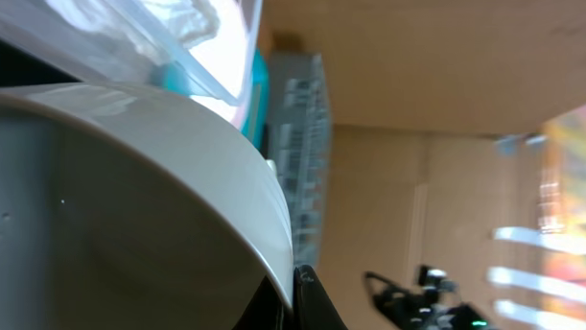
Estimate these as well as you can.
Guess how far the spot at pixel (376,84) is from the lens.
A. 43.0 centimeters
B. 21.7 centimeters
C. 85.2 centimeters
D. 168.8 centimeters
C
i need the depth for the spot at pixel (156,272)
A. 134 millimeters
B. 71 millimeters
A
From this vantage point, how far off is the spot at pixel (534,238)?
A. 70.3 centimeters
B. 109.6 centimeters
B
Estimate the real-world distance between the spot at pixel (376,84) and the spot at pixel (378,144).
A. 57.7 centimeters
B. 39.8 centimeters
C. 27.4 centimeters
B
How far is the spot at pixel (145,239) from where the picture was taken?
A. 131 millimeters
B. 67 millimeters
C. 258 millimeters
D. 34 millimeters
A
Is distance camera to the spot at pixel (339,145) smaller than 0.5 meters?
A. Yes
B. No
B
